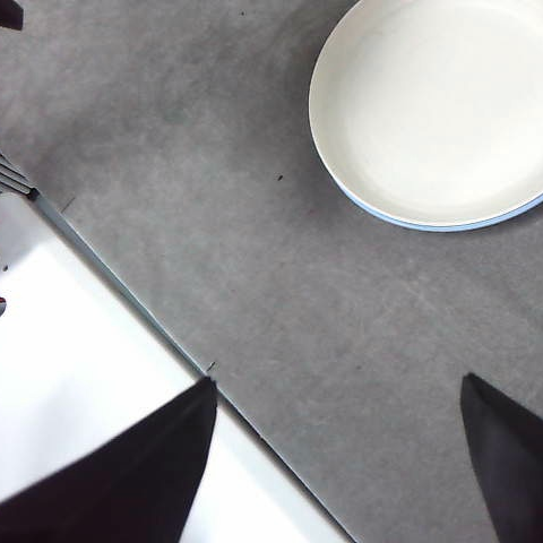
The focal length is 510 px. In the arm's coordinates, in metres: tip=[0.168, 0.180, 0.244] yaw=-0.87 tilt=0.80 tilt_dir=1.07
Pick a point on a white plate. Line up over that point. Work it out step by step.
White plate: pixel (457, 110)
Going straight down, the gripper lands at: (456, 439)
Offset right in the picture ≈ 0.018 m
Offset up in the picture ≈ 0.228 m
Picture right, in the arm's axes = (cos(yaw), sin(yaw)) = (cos(-0.87), sin(-0.87)) = (0.645, -0.764)
Picture up, in the arm's axes = (-sin(yaw), cos(yaw)) = (0.764, 0.645)
Move = offset right × picture right + offset up × picture up = 0.018 × (0.645, -0.764) + 0.228 × (0.764, 0.645) = (0.186, 0.133) m
New position = tip + move = (0.168, 0.180) + (0.186, 0.133) = (0.354, 0.313) m
Distance to move = √(0.186² + 0.133²) = 0.229 m
Lined up already (within 0.02 m)? 0.229 ≥ 0.02, so no
